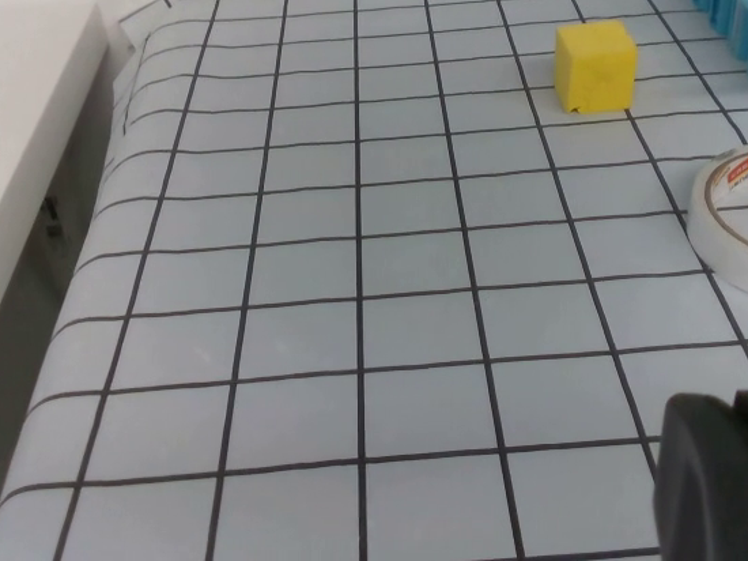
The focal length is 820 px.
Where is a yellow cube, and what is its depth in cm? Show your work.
Position in the image: (595, 53)
Edges: (595, 22), (595, 110)
Apparent span = 110 - 22 = 88 px
Real span ≈ 4.9 cm
Depth = focal length * real span / apparent span = 820 * 4.9 / 88 = 45.7 cm
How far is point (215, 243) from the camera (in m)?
0.39
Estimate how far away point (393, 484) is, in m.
0.28
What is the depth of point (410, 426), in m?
0.30
